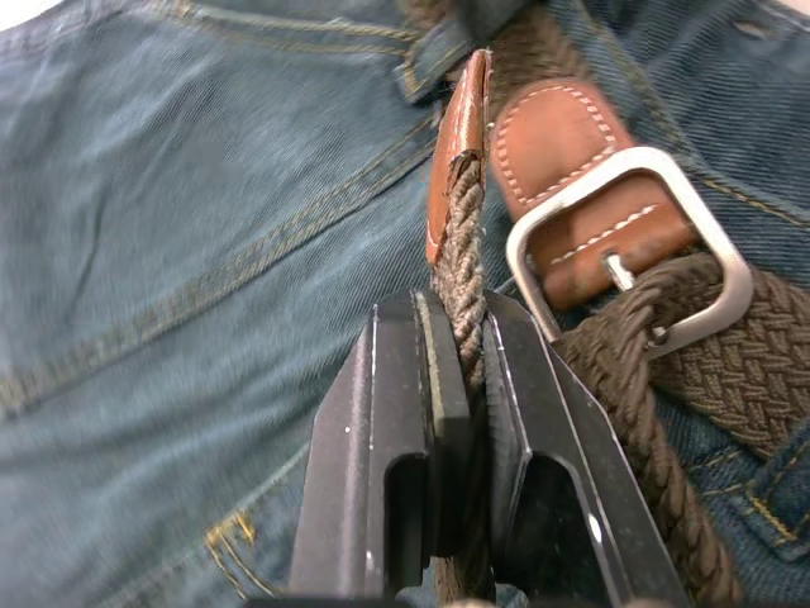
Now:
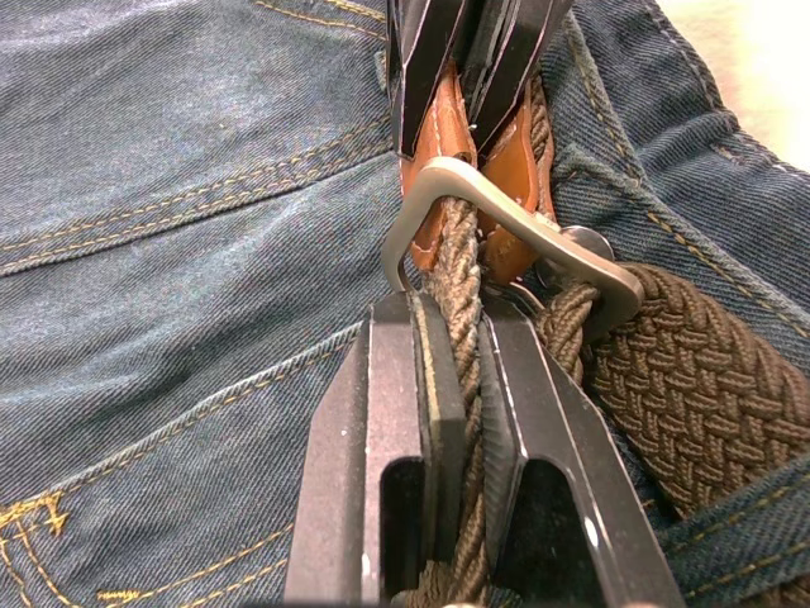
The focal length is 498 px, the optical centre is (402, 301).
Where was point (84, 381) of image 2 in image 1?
[240, 418]
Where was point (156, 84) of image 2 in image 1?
[208, 144]
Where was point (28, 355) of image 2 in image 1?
[186, 405]
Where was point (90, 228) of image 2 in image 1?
[197, 291]
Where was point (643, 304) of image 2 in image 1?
moved
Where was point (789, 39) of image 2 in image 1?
out of view
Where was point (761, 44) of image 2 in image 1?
out of view
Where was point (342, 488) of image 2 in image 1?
on the gripper
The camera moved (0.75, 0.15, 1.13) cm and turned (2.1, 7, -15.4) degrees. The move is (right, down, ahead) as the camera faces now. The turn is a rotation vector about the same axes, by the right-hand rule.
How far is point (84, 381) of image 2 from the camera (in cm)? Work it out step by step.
In image 1: (240, 418)
Lens distortion: small
Corrected for the turn = (240, 418) rotated by (-2.1, -7, 15.4) degrees = (139, 385)
Shift in x = 139 - 84 = 55 px
Pixels from centre = 139 - 402 = -263 px
Depth = (focal length * move right - pixels from centre * move ahead) / shift = (498 * 0.75 - (-263) * 1.13) / 55 = (373.5 - (-297.19)) / 55 = 670.69 / 55 = 12.2 cm
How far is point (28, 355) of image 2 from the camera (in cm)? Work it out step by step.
In image 1: (186, 405)
Lens distortion: small
Corrected for the turn = (186, 405) rotated by (-2.1, -7, 15.4) degrees = (84, 357)
Shift in x = 84 - 28 = 56 px
Pixels from centre = 84 - 402 = -318 px
Depth = (focal length * move right - pixels from centre * move ahead) / shift = (498 * 0.75 - (-318) * 1.13) / 56 = (373.5 - (-359.34)) / 56 = 732.84 / 56 = 13.1 cm
